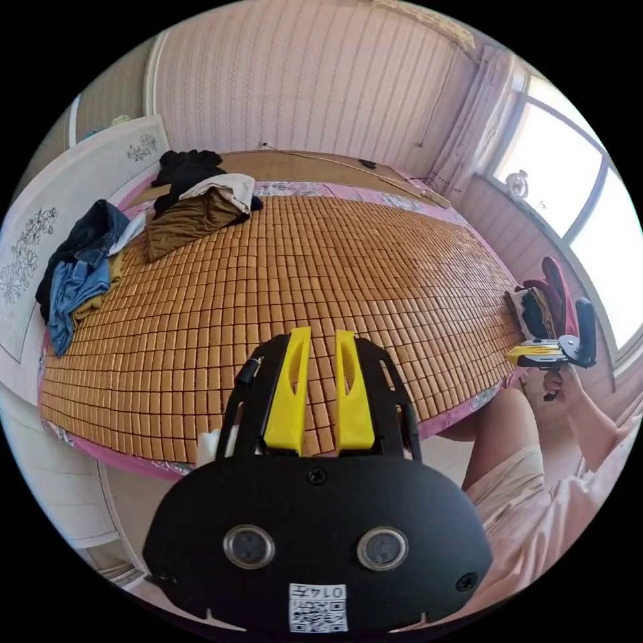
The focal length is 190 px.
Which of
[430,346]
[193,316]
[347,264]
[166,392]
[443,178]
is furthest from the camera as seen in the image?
[443,178]

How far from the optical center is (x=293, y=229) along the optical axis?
519 mm

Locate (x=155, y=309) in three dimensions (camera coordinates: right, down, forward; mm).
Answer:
(-376, -42, 317)

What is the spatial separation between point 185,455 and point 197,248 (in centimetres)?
48.6

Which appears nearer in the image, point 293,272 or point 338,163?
point 293,272

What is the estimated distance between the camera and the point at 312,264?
0.45 m

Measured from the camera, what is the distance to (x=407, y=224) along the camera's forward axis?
0.69 metres

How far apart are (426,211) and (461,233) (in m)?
0.23

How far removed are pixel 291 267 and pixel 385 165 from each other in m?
1.77

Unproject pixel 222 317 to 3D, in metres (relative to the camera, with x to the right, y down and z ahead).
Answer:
(-0.200, -0.021, 0.338)

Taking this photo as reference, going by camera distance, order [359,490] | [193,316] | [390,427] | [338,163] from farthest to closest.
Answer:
1. [338,163]
2. [193,316]
3. [390,427]
4. [359,490]

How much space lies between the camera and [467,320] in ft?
1.54

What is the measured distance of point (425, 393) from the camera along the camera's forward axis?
0.33 m

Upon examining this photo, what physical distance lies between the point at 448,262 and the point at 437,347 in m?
0.43

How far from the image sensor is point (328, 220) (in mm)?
577

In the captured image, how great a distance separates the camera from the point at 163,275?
0.36 m

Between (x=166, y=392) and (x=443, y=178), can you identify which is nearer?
(x=166, y=392)

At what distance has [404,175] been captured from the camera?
4.144 ft

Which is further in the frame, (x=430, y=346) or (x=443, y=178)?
(x=443, y=178)

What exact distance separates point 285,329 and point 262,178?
86.8cm

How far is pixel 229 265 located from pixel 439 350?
1.756 feet

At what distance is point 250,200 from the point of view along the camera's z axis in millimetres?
483

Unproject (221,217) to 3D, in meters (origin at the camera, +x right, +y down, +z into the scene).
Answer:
(-0.305, -0.328, 0.454)
